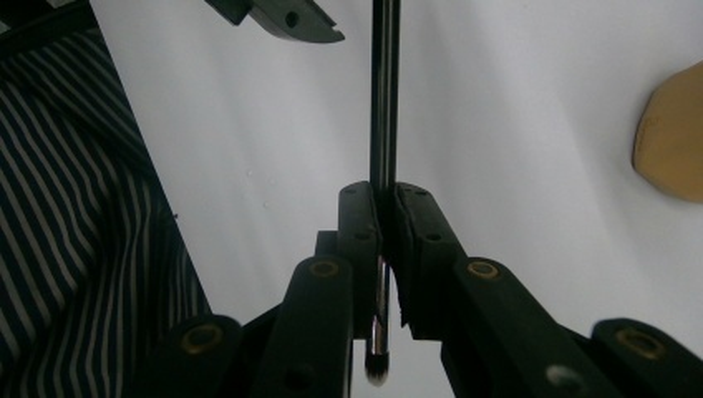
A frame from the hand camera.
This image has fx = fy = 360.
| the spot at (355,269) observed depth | 75 mm. |
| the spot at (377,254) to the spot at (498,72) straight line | 192 mm. |
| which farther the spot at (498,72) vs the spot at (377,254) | The spot at (498,72). |
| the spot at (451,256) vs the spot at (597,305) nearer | The spot at (451,256). |
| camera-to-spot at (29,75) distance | 310 mm. |
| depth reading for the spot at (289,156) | 226 mm. |
